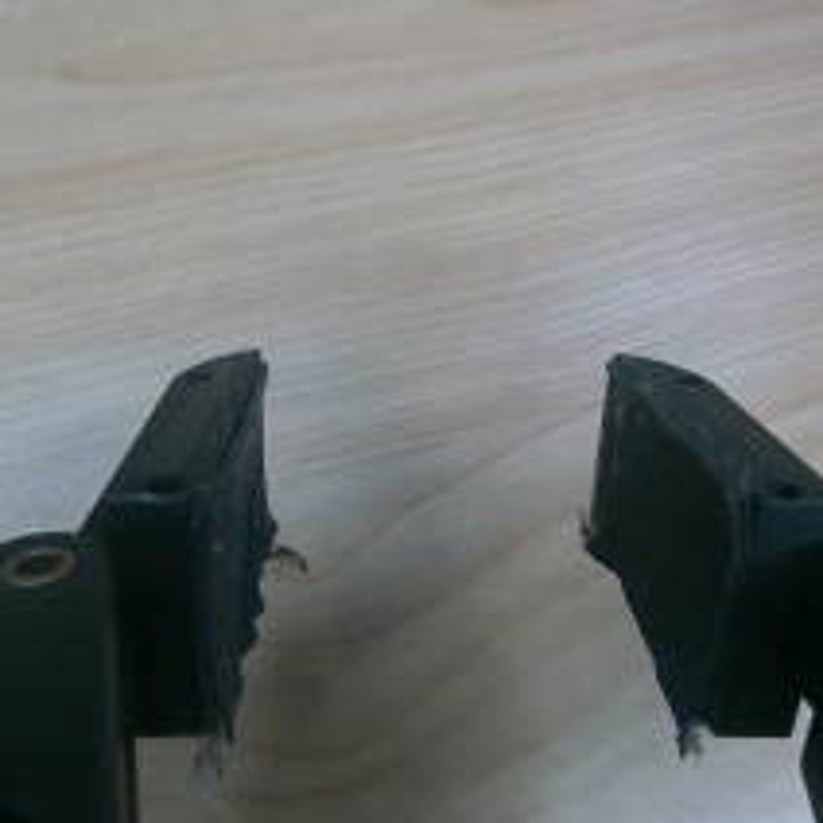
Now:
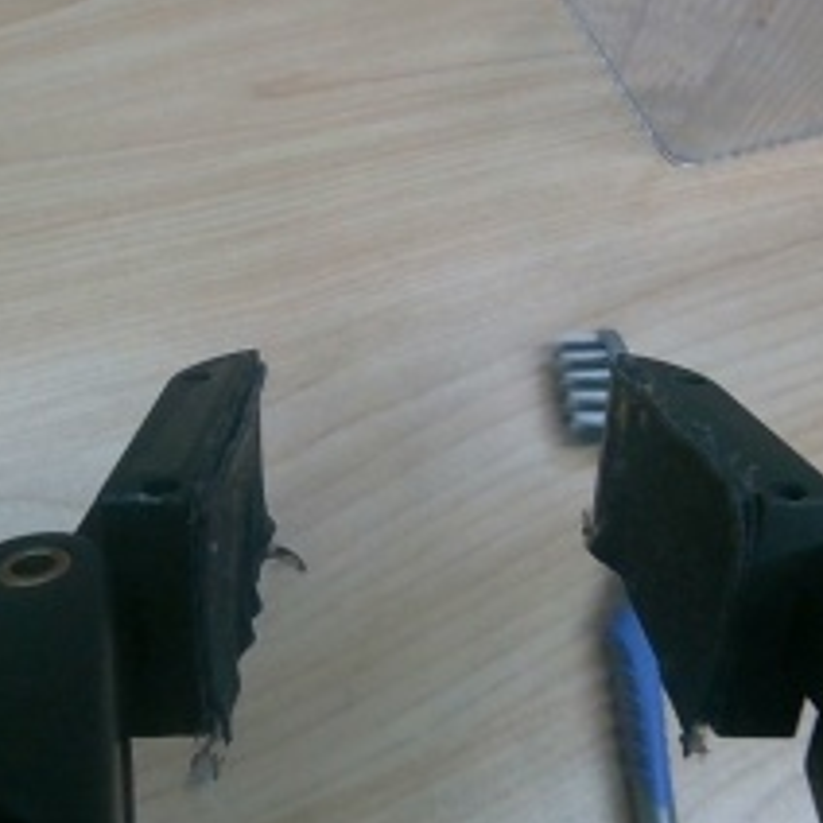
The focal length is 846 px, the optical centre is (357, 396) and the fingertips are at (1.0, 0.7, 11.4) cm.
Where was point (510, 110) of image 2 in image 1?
out of view
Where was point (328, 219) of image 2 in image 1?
[602, 171]
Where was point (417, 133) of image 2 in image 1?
[717, 60]
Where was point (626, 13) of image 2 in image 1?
out of view
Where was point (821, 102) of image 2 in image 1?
out of view
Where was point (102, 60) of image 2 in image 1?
out of view
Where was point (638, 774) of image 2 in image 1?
out of view
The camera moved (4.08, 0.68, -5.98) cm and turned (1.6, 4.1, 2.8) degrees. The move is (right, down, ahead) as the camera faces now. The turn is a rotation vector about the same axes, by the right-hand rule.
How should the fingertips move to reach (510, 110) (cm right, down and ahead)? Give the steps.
In image 1: out of view, so can't triangulate
Depth ≈ 24.6 cm
Right of the camera = (x - centre x) · depth / focal length = (510 - 357) · 24.6 / 846 = 4.4 cm
Down from the camera = (y - centre y) · depth / focal length = (110 - 396) · 24.6 / 846 = -8.3 cm
Offset = (right, down, depth) - fingertips = (4.4, -8.3, 24.6) - (1.0, 0.7, 11.4) = (3.4, -9.0, 13.2) cm
Between the fingers? no
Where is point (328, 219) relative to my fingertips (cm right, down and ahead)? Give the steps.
In image 1: (602, 171)
Lens distortion: small
Corrected for the turn = (602, 171) rotated by (-1.6, -4.1, -2.8) degrees = (526, 190)
Shift in x = 526 - 328 = 198 px
Pixels from centre = 526 - 357 = 169 px
Depth = (focal length · move right - pixels from centre · move ahead) / shift = (846 · 4.08 - 169 · (-5.98)) / 198 = (3451.68 - (-1010.62)) / 198 = 4462.3 / 198 = 22.5 cm
Right of the camera = (x - centre x) · depth / focal length = (328 - 357) · 22.5 / 846 = -0.8 cm
Down from the camera = (y - centre y) · depth / focal length = (219 - 396) · 22.5 / 846 = -4.7 cm
Offset = (right, down, depth) - fingertips = (-0.8, -4.7, 22.5) - (1.0, 0.7, 11.4) = (-1.8, -5.4, 11.1) cm
Between the fingers? no
